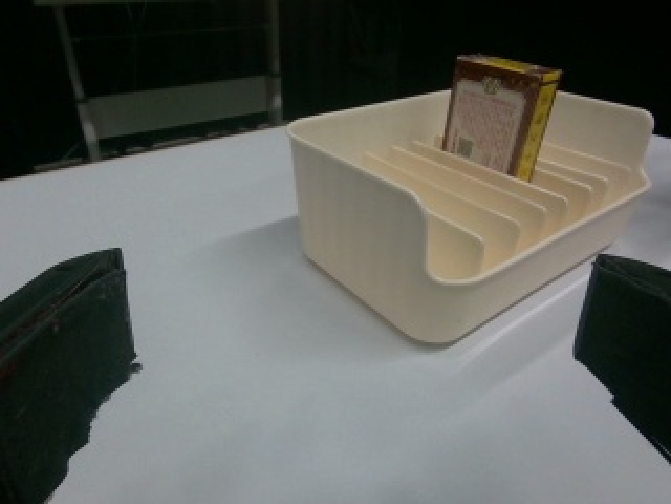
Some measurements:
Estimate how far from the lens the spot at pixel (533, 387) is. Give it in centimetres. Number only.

23.4

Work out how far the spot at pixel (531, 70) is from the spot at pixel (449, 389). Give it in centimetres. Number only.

19.8

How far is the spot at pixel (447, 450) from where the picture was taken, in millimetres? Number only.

201

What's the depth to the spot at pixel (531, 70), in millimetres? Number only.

284

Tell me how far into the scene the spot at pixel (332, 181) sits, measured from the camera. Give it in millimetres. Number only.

247

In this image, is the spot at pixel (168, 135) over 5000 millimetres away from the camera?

No.

